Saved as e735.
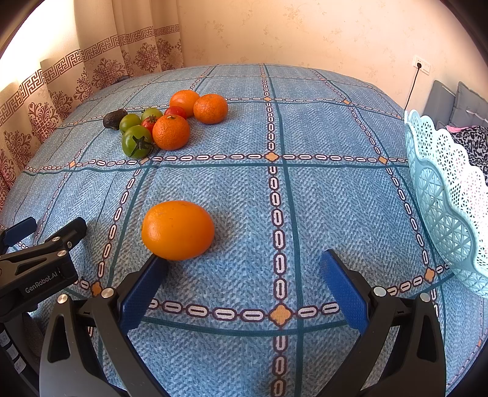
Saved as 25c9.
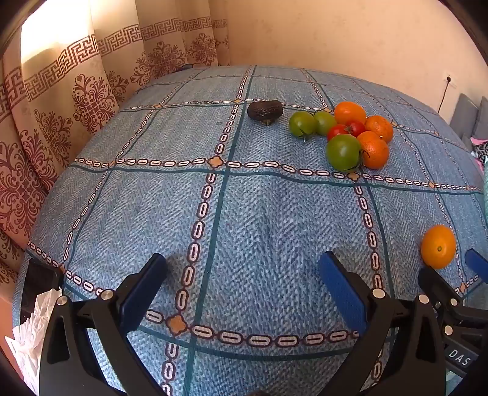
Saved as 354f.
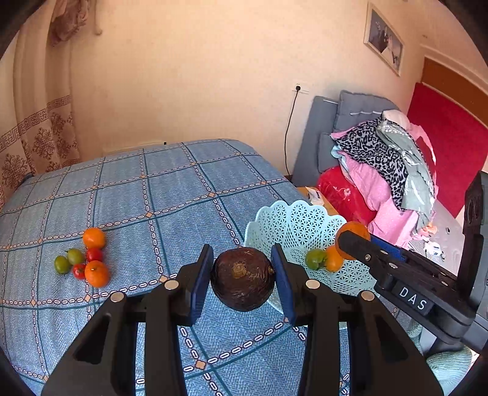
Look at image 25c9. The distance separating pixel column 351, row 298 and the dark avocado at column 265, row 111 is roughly 17.6 centimetres.
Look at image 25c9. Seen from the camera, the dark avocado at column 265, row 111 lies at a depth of 17.5 centimetres.
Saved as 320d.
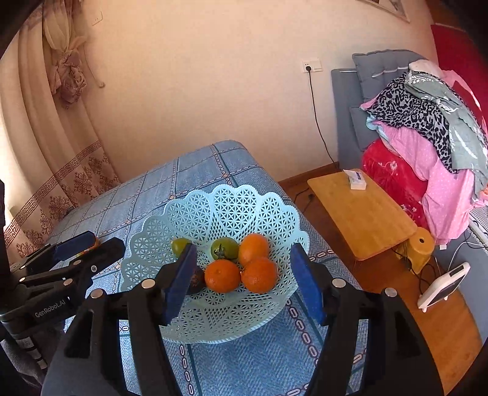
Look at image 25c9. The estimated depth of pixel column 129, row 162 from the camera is 17.1 centimetres.
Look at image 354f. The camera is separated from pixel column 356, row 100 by 115.0 centimetres.
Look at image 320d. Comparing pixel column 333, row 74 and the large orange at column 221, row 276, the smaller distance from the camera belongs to the large orange at column 221, row 276.
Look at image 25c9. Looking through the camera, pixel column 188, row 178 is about 15.1 centimetres away.
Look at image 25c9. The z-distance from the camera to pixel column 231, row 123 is 19.8 centimetres.
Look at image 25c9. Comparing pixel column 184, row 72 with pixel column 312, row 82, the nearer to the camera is pixel column 312, row 82.
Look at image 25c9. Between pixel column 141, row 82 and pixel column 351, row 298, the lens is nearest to pixel column 351, row 298.
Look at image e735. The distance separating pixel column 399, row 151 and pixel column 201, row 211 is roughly 23.9 centimetres.
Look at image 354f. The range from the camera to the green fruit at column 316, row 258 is 24.7 centimetres.
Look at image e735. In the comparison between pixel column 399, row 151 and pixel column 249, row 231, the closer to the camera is pixel column 249, row 231.
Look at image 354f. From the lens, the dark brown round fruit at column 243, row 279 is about 9.7 centimetres away.
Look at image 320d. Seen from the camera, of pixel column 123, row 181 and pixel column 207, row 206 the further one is pixel column 123, row 181.
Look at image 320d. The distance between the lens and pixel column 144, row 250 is 21.8 centimetres.
